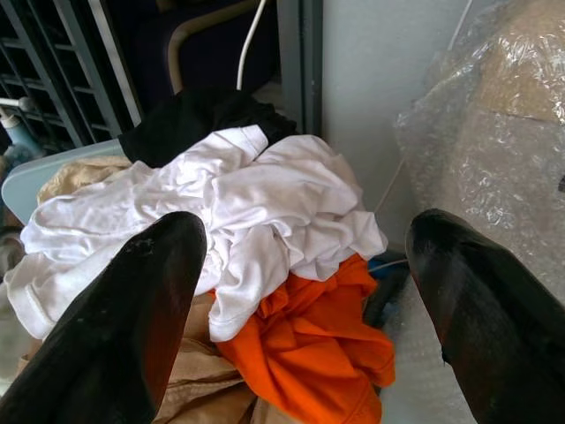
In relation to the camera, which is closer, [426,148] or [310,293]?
[426,148]

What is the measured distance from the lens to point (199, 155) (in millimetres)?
359

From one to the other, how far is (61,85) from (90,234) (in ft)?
3.471

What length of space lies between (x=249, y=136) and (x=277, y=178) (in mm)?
110

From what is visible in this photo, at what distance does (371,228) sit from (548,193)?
14.8 cm

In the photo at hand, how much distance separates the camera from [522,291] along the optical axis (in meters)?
0.062

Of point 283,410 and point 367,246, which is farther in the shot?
point 367,246

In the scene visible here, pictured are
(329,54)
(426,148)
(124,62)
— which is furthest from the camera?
(124,62)

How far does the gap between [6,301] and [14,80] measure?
3.982ft

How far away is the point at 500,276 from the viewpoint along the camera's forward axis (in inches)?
2.57

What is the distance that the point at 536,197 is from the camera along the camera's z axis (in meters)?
0.209

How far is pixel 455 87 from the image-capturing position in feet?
0.724

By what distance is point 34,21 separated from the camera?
102.7 cm

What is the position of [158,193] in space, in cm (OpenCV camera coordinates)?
(-12.6, -1.8, 35.0)

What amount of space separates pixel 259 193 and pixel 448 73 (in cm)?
14.8

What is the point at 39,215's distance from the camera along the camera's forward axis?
1.111ft

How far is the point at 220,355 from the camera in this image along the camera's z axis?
23.8cm

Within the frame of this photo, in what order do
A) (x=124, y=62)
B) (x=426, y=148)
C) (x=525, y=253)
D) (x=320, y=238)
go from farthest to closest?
(x=124, y=62) > (x=320, y=238) > (x=426, y=148) > (x=525, y=253)

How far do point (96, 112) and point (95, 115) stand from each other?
10mm

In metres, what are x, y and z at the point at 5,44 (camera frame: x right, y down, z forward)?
(-0.871, -0.517, 1.104)

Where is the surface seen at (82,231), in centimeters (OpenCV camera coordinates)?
(-18.8, 1.8, 32.7)

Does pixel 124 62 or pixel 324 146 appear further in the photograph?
pixel 124 62

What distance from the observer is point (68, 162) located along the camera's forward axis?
0.445m
